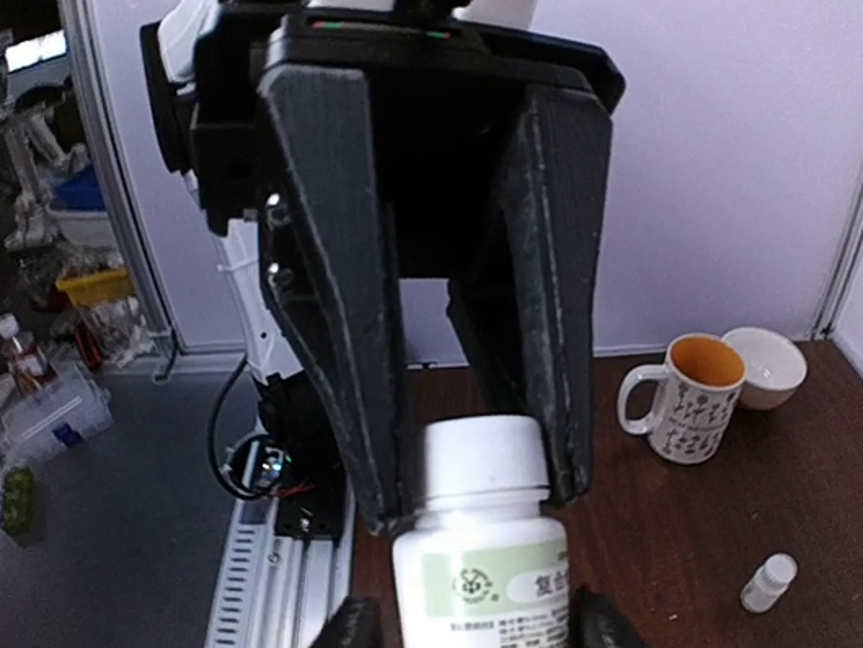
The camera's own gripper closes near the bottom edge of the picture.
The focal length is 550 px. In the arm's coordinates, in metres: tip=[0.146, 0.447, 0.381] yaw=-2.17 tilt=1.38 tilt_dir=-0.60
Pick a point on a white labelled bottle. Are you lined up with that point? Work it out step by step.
White labelled bottle: at (482, 580)
Spot straight below the gripper: (474, 620)
Gap right in the image: about 0.001 m
Gap up in the image: about -0.005 m (measured parallel to the ground, though from here the point appears above the landing spot)
Image right, in the arm's axes = (cos(yaw), sin(yaw)) = (cos(-2.17), sin(-2.17)) = (-0.564, -0.826)
Image up, in the arm's axes = (-sin(yaw), cos(yaw)) = (0.826, -0.564)
Move = gap right * image right + gap up * image up = 0.001 * (-0.564, -0.826) + (-0.005) * (0.826, -0.564) = (-0.005, 0.002) m
Goal = tip + move = (0.146, 0.447) + (-0.005, 0.002) = (0.141, 0.449) m
Distance to move = sqrt((-0.005)^2 + 0.002^2) = 0.005 m
Lined up (within 0.02 m)? 0.005 < 0.02, so yes
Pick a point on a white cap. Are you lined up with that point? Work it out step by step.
White cap: at (482, 454)
Spot straight below the gripper: (474, 620)
Gap right in the image: about 0.001 m
Gap up in the image: about 0.011 m
Image right, in the arm's axes = (cos(yaw), sin(yaw)) = (cos(-2.17), sin(-2.17)) = (-0.564, -0.826)
Image up, in the arm's axes = (-sin(yaw), cos(yaw)) = (0.826, -0.564)
Move = gap right * image right + gap up * image up = 0.001 * (-0.564, -0.826) + 0.011 * (0.826, -0.564) = (0.009, -0.007) m
Goal = tip + move = (0.146, 0.447) + (0.009, -0.007) = (0.155, 0.440) m
Distance to move = sqrt(0.009^2 + (-0.007)^2) = 0.011 m
Lined up (within 0.02 m)? 0.011 < 0.02, so yes
